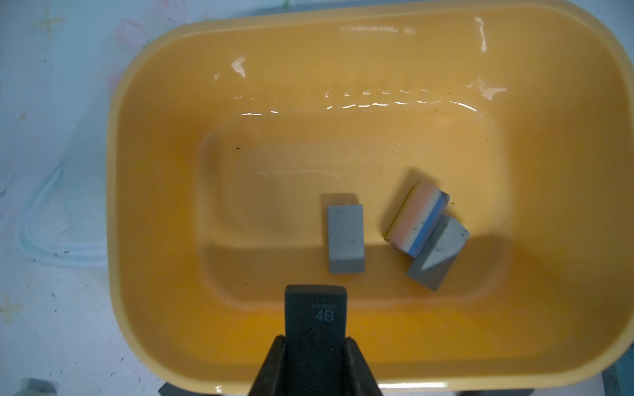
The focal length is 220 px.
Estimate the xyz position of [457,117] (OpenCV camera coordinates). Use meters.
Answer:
(0.104, -0.060, 0.158)

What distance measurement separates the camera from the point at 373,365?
0.111m

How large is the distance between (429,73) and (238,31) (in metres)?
0.109

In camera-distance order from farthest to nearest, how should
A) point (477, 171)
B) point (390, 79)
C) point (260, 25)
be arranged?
point (477, 171) → point (390, 79) → point (260, 25)

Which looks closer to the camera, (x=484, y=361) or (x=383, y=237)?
(x=484, y=361)

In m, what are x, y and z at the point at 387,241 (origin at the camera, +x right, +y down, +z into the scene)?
(0.053, 0.022, 0.153)

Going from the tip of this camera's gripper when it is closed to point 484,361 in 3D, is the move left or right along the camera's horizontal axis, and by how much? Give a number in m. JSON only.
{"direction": "right", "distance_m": 0.086}

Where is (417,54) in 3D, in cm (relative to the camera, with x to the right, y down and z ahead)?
(5.8, -7.7, 12.0)

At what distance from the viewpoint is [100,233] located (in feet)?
0.561

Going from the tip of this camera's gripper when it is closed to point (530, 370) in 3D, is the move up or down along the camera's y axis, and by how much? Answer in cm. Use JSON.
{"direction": "down", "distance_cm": 2.0}

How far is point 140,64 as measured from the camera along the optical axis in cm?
10.6

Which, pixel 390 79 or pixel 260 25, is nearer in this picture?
pixel 260 25

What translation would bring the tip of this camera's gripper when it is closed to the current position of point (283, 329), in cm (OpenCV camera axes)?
(-1.8, 2.3, 4.8)

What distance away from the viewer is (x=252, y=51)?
0.115 m

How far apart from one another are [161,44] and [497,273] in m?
0.239

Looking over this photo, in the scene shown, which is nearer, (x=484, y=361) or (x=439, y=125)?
(x=484, y=361)

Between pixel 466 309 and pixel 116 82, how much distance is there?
11.92 inches

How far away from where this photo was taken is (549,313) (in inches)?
4.73

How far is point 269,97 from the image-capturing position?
0.486 ft

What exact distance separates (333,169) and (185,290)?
0.407 feet

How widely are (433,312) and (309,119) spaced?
15.2 centimetres

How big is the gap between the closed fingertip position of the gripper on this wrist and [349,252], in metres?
0.063

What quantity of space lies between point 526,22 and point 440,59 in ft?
0.113

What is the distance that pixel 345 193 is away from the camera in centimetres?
15.9

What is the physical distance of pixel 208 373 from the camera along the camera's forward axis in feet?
0.356

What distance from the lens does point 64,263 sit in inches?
6.77

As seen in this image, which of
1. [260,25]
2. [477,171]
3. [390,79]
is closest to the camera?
[260,25]
